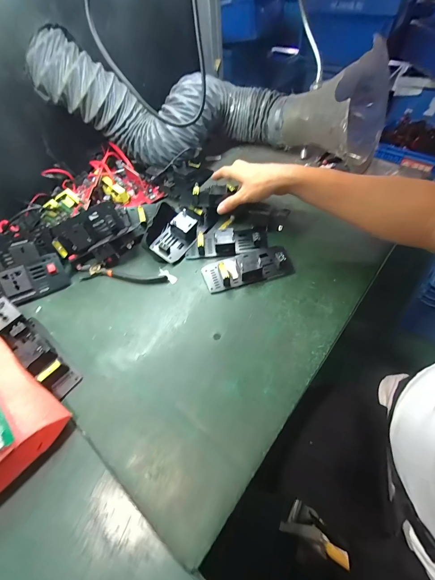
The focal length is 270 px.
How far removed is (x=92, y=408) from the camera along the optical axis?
33.2 centimetres

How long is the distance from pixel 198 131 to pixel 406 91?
174.8cm

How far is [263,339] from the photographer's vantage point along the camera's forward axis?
36.8 cm

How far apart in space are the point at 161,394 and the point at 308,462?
255mm

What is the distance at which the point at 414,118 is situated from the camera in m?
1.59

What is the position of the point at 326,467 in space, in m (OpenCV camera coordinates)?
(0.162, 0.265, 0.401)

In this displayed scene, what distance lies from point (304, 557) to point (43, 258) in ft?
3.21

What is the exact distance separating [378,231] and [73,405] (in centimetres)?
48.1

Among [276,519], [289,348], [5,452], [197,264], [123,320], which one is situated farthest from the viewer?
[276,519]

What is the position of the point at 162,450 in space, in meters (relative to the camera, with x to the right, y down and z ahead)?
(-0.062, 0.182, 0.306)

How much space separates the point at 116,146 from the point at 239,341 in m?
0.52

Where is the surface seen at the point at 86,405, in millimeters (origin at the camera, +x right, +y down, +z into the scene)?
(-162, 143, 335)

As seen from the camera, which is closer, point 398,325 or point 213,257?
point 213,257

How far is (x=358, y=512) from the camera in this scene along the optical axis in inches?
14.42

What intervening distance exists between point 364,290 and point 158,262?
0.33 metres

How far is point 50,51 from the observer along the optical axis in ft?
1.46

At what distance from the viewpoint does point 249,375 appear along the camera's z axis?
341mm

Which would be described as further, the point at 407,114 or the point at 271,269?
the point at 407,114

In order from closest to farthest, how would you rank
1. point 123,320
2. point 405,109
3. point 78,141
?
1. point 123,320
2. point 78,141
3. point 405,109

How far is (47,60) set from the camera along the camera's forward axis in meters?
0.45

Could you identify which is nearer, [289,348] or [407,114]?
[289,348]

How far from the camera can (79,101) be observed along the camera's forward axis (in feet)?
1.65

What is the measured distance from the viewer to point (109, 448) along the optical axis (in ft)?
1.01
